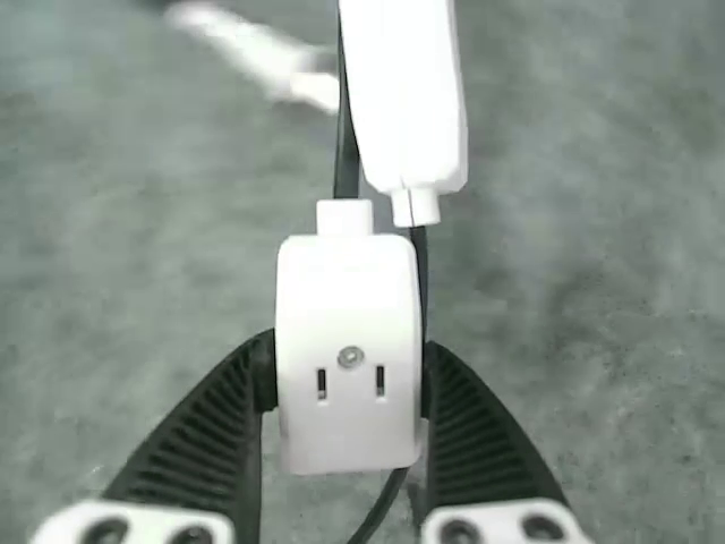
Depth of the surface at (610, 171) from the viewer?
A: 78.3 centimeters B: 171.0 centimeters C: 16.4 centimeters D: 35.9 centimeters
C
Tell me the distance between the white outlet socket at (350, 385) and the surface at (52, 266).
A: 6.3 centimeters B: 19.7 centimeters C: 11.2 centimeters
C
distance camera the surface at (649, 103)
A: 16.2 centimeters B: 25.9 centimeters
A
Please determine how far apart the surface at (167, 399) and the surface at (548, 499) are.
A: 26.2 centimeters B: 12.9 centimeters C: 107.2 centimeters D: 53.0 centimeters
B
